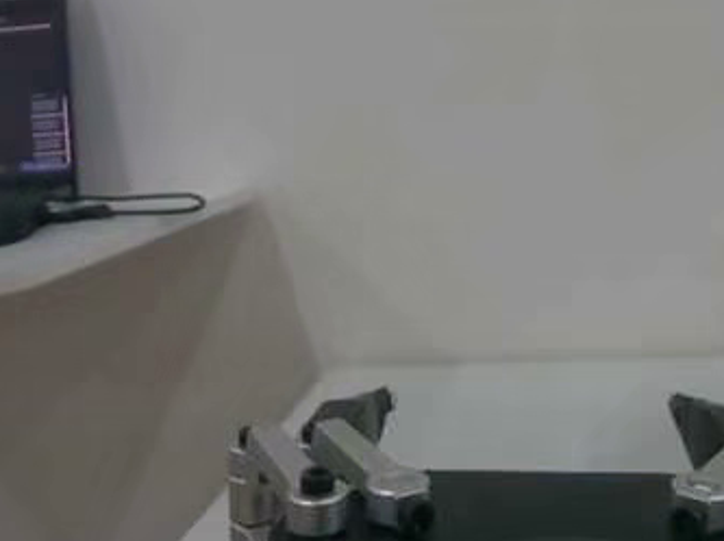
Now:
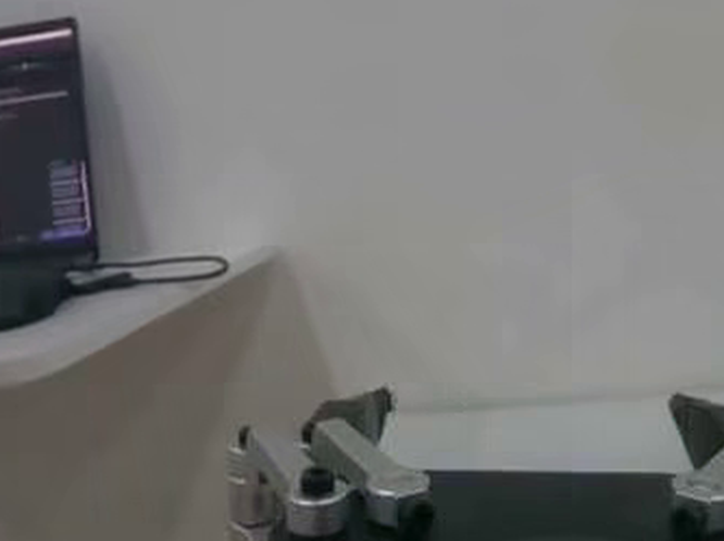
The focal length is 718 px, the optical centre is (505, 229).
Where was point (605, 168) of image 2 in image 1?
[583, 129]
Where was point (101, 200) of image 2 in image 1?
[81, 133]
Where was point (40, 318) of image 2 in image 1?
[15, 240]
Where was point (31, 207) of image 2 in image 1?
[11, 137]
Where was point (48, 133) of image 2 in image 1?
[30, 65]
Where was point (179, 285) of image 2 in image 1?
[156, 218]
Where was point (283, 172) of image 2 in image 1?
[265, 117]
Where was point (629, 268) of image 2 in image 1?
[601, 229]
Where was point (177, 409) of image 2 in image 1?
[150, 347]
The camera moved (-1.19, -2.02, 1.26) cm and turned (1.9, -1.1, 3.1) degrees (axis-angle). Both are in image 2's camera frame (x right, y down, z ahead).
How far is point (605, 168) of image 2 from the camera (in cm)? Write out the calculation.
Same point in image 1: (583, 129)
Lens distortion: small
Corrected for the turn = (583, 129) rotated by (-1.9, 1.1, -3.1) degrees = (592, 149)
Shift in y = 149 - 168 = -19 px
Pixels from centre = 149 - 229 = -80 px
Depth = (focal length * move down - pixels from centre * move ahead) / shift = (718 * (-2.02) - (-80) * 1.26) / (-19) = (-1450.36 - (-100.8)) / (-19) = -1349.56 / (-19) = 71.0 cm
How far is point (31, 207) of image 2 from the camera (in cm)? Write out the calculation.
Same point in image 1: (11, 137)
Lens distortion: small
Corrected for the turn = (11, 137) rotated by (-1.9, 1.1, -3.1) degrees = (29, 188)
Shift in y = 188 - 207 = -19 px
Pixels from centre = 188 - 229 = -41 px
Depth = (focal length * move down - pixels from centre * move ahead) / shift = (718 * (-2.02) - (-41) * 1.26) / (-19) = (-1450.36 - (-51.66)) / (-19) = -1398.7 / (-19) = 73.6 cm
